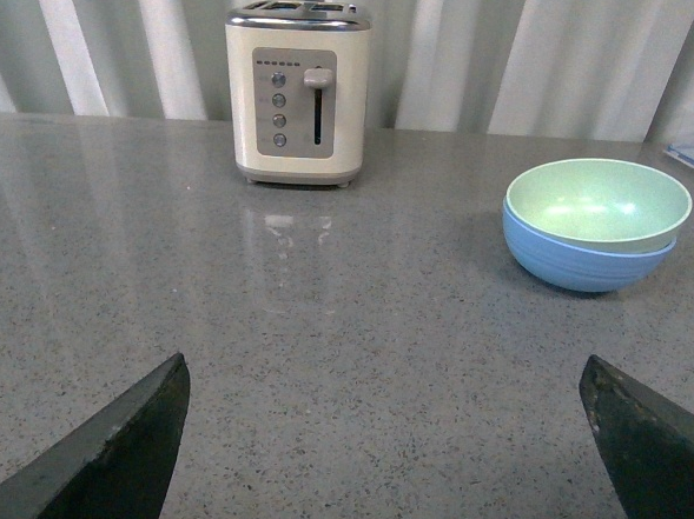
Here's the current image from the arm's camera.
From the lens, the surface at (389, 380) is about 295 mm away.
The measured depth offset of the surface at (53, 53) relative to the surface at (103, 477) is 685 mm.
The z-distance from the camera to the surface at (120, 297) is 360 mm.
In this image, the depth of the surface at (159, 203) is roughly 512 mm.
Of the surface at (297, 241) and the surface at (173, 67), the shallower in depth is the surface at (297, 241).
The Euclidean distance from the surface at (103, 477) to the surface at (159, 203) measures 486 mm.
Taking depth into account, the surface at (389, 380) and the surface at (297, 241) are 194 mm apart.
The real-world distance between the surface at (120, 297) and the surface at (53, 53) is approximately 611 mm.
